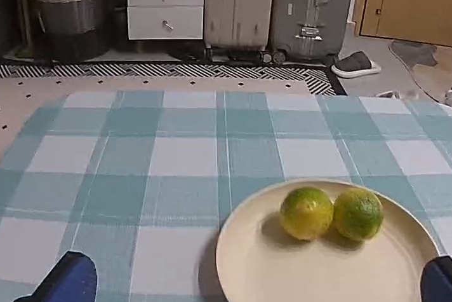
If the image were mistakenly rotated a full 360 degrees, which side of centre would the cream plate at pixel (330, 299) land on, right or left? -> right
Hooking the green citrus fruit at pixel (305, 213) and towing it leftward across the picture would take it which way, toward the centre or away from the centre? -> toward the centre
